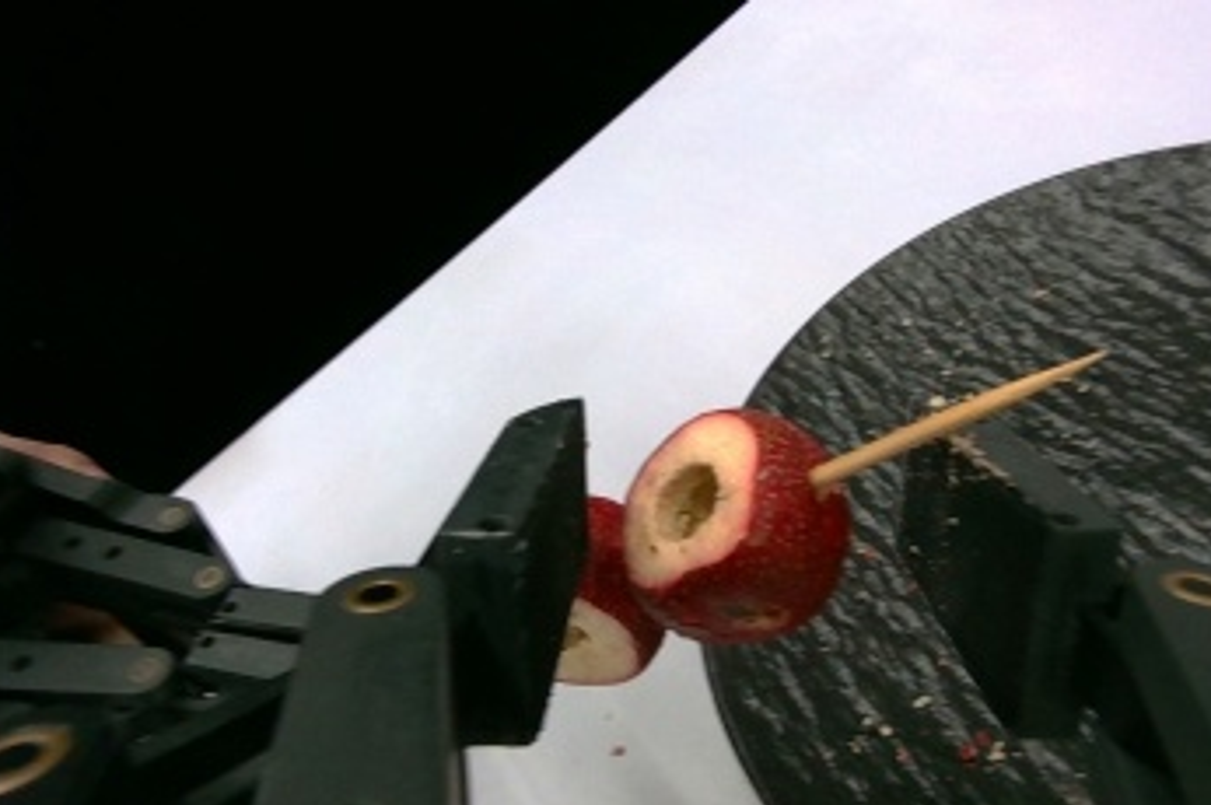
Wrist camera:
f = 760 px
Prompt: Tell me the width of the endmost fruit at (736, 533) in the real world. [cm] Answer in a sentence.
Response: The width across the endmost fruit at (736, 533) works out to 2.8 cm.

